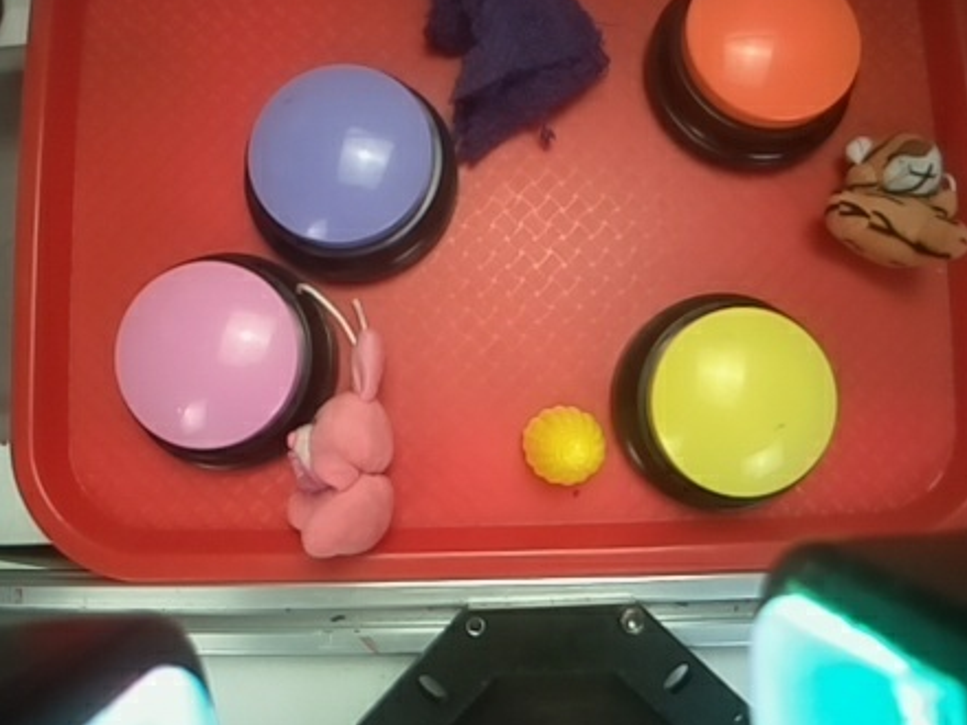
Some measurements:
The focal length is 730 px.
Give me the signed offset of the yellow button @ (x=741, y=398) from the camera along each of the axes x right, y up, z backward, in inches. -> 3.6, 0.0, -10.2
